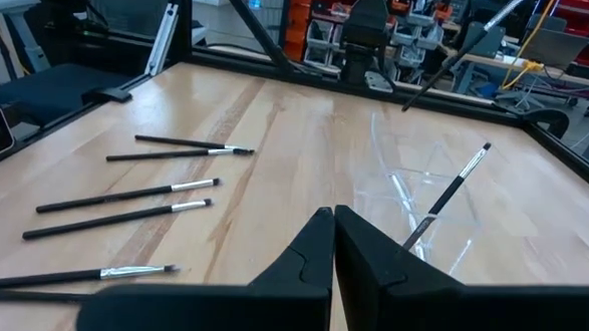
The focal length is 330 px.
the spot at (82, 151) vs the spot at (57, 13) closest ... The spot at (82, 151)
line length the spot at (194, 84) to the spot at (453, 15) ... 211.5 centimeters
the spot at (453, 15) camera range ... 209.7 centimeters
